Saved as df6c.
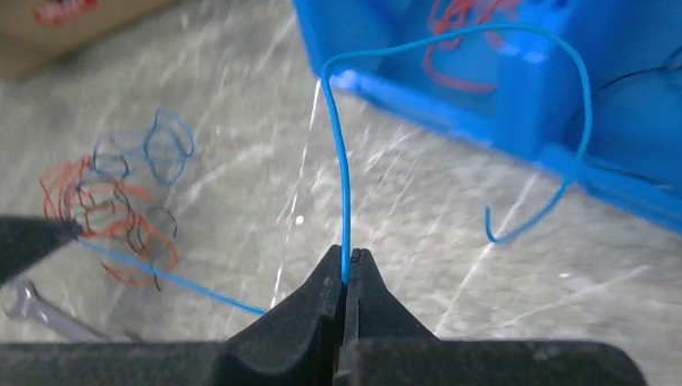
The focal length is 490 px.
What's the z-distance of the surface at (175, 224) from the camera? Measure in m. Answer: 0.468 m
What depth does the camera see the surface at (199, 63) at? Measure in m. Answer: 0.491 m
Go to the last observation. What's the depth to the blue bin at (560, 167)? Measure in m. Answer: 0.259 m
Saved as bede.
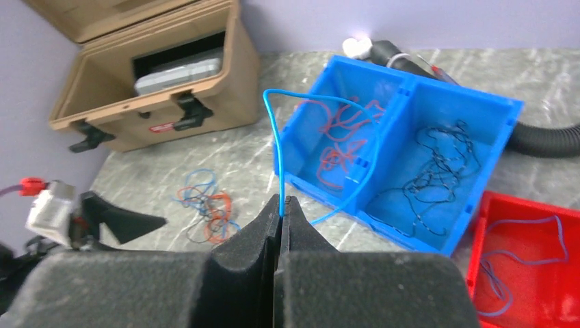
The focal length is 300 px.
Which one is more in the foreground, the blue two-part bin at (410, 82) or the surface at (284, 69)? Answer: the blue two-part bin at (410, 82)
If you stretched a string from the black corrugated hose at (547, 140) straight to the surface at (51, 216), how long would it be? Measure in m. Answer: 0.659 m
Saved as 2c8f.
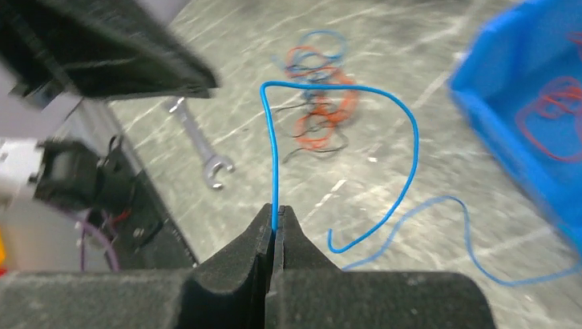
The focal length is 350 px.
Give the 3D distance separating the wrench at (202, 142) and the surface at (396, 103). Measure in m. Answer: 0.291 m
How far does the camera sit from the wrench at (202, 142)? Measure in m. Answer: 0.537 m
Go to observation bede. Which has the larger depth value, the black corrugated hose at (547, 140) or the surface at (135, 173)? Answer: the surface at (135, 173)
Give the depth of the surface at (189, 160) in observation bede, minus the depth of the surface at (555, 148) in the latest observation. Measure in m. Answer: 0.363 m
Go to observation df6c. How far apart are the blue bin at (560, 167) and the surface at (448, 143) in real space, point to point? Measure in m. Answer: 0.103 m
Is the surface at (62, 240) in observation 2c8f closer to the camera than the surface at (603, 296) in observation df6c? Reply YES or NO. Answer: NO
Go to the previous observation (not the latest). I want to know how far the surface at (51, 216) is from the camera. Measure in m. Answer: 0.327 m
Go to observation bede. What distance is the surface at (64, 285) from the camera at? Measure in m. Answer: 0.031 m
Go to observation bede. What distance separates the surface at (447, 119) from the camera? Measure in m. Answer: 0.496 m
